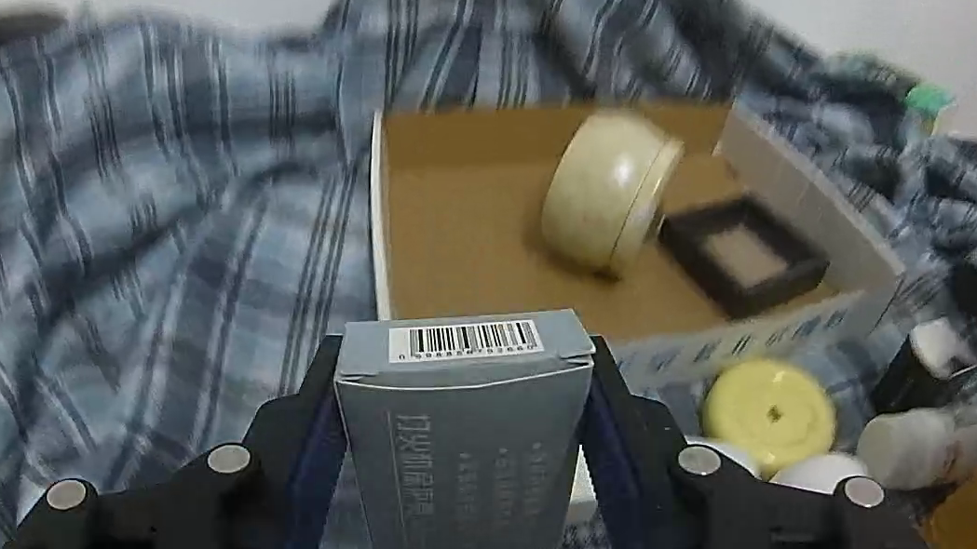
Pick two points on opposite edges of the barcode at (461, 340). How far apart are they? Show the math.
Physical size: about 2.9 cm
Edge pixels: (388, 346), (539, 335)
Apparent size = sqrt((539 - 388)^2 + (346 - 335)^2) = 151 px
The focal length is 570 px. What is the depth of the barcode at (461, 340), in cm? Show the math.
Depth = focal length * physical size / apparent size = 570 * 2.9 / 151 = 10.9 cm
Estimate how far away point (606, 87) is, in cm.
34.4
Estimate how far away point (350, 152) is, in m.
0.33
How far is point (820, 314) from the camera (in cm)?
21.1
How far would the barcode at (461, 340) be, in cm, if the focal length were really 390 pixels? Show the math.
Depth = focal length * physical size / apparent size = 390 * 2.9 / 151 = 7.5 cm
